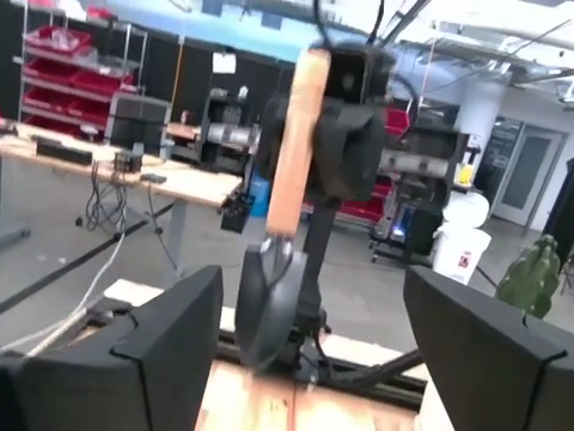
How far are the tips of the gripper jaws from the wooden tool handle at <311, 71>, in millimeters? Around 126 millimeters to the wooden tool handle at <311, 71>.
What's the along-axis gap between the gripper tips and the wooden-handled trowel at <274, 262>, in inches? Close to 3 inches.
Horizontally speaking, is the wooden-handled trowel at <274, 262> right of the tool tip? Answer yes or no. No
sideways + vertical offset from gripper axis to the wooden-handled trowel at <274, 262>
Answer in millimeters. The alignment correction needed for the wooden-handled trowel at <274, 262> in the gripper's frame is 14 millimeters left and 34 millimeters down.
